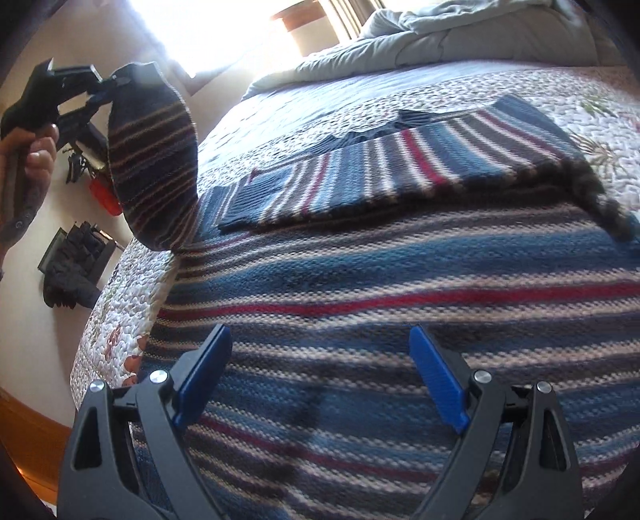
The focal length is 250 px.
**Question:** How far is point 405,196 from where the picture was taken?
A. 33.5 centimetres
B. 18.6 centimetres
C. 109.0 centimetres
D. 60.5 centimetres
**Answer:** B. 18.6 centimetres

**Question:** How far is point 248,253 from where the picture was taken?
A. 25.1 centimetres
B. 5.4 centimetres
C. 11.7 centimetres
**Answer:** A. 25.1 centimetres

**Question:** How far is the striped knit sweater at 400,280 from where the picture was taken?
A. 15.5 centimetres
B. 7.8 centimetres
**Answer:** A. 15.5 centimetres

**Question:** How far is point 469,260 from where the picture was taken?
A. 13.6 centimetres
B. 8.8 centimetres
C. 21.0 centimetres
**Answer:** A. 13.6 centimetres

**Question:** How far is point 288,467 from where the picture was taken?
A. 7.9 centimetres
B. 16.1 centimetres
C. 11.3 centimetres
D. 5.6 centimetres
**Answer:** C. 11.3 centimetres

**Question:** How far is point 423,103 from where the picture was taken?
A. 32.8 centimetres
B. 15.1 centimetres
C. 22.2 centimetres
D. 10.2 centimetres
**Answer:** A. 32.8 centimetres

